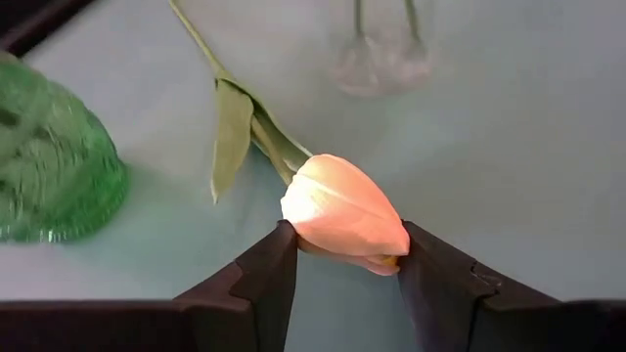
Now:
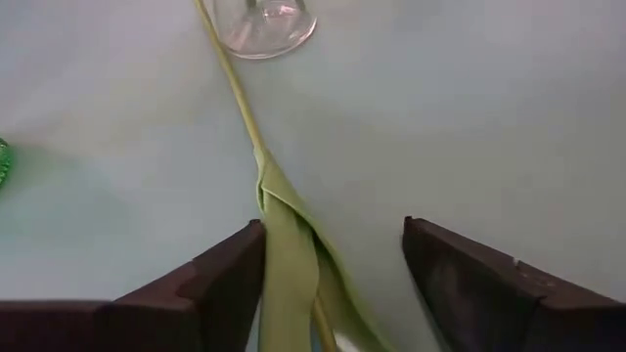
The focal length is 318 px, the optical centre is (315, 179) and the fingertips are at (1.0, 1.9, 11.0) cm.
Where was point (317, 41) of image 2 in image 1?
[424, 82]
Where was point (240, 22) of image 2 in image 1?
[345, 48]
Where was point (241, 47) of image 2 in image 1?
[343, 76]
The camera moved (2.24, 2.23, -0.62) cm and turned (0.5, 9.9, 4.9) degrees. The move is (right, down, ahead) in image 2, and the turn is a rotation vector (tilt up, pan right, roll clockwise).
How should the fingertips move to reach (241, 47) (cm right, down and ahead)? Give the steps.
Same point in image 1: (343, 76)
Lens distortion: small
With the camera's turn undone = (343, 76) rotated by (-0.5, -9.9, -4.9) degrees = (279, 79)
Disparity in x = 279 − 241 = 38 px
Pixels from centre = 279 − 315 = -36 px
Depth = (focal length × move right − pixels from centre × move ahead) / disparity = (318 × 2.24 − (-36) × (-0.62)) / 38 = (712.32 − 22.32) / 38 = 690 / 38 = 18.2 cm
Right of the camera = (x − centre x) × depth / focal length = (241 − 315) × 18.2 / 318 = -4.2 cm
Down from the camera = (y − centre y) × depth / focal length = (47 − 179) × 18.2 / 318 = -7.6 cm
Offset = (right, down, depth) − fingertips = (-4.2, -7.6, 18.2) − (1.0, 1.9, 11.0) = (-5.2, -9.5, 7.2) cm
Between the fingers? no
